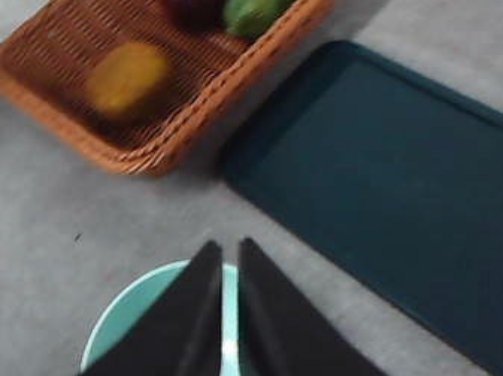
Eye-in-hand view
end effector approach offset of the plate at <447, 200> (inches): 11.5
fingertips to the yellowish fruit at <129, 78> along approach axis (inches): 14.8
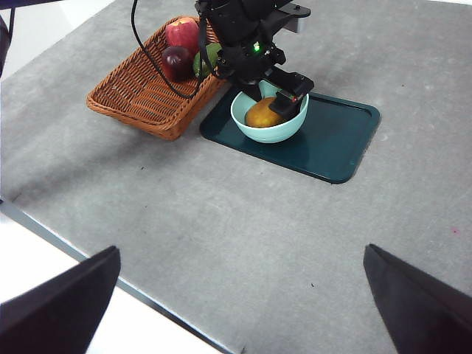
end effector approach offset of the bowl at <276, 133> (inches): 14.5
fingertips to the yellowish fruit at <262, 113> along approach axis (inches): 16.0
